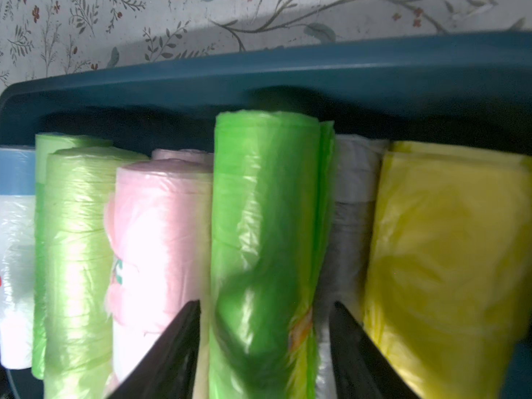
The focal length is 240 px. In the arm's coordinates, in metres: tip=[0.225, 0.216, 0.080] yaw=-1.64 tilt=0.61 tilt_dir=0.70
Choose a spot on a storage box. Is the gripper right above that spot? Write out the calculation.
Storage box: pixel (305, 68)
Where the gripper would land: (268, 316)
Offset right in the picture ≈ 0.016 m
Offset up in the picture ≈ 0.084 m
Picture right, in the arm's axes = (cos(yaw), sin(yaw)) = (cos(-1.64), sin(-1.64)) = (-0.069, -0.998)
Picture up, in the arm's axes = (-sin(yaw), cos(yaw)) = (0.998, -0.069)
Move = offset right × picture right + offset up × picture up = 0.016 × (-0.069, -0.998) + 0.084 × (0.998, -0.069) = (0.083, -0.022) m
Target = tip + move = (0.225, 0.216) + (0.083, -0.022) = (0.308, 0.194) m
Length of the move = √(0.083² + (-0.022)²) = 0.086 m
Lined up (within 0.02 m)? 0.086 ≥ 0.02, so no
